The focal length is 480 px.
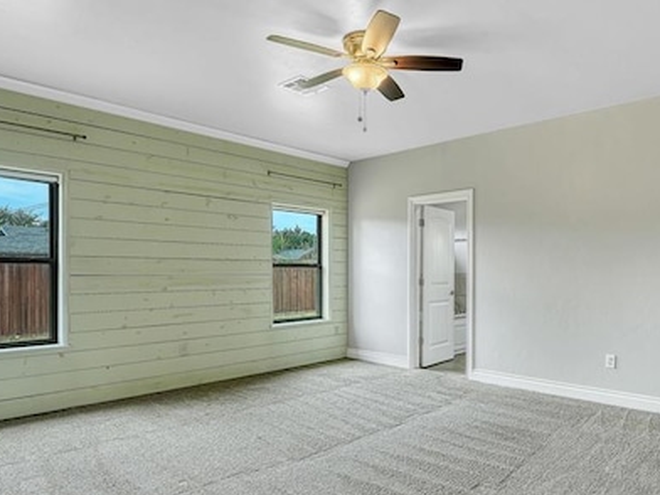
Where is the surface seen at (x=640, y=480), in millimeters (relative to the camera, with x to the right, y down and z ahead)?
(1823, 1371, 2511)

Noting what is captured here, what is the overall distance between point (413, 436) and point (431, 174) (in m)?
3.21

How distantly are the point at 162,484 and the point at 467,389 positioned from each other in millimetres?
2982

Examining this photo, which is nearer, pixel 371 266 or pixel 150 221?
pixel 150 221

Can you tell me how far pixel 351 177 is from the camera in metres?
6.67

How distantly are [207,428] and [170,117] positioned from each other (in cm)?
298

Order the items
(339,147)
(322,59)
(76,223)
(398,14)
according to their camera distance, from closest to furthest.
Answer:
1. (398,14)
2. (322,59)
3. (76,223)
4. (339,147)

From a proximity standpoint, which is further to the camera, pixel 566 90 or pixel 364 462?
pixel 566 90

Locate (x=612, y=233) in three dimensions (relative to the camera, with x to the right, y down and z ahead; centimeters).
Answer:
(256, -13, 405)

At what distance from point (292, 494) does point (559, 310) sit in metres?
3.07

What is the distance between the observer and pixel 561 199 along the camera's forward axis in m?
4.44

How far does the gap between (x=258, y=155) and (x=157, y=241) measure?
1533mm

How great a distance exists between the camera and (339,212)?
21.7ft

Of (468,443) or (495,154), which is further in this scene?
(495,154)

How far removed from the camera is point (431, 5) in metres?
2.73

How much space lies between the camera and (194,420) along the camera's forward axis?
407 centimetres

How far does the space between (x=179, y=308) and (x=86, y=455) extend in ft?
6.23

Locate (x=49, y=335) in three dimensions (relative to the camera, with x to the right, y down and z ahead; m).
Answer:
(-2.33, 0.77, 4.53)

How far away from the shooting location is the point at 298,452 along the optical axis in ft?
10.8

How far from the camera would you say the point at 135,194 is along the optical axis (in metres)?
4.93

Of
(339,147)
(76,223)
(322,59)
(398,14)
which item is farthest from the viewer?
(339,147)

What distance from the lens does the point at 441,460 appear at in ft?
9.89

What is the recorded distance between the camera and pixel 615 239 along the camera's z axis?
13.2 ft
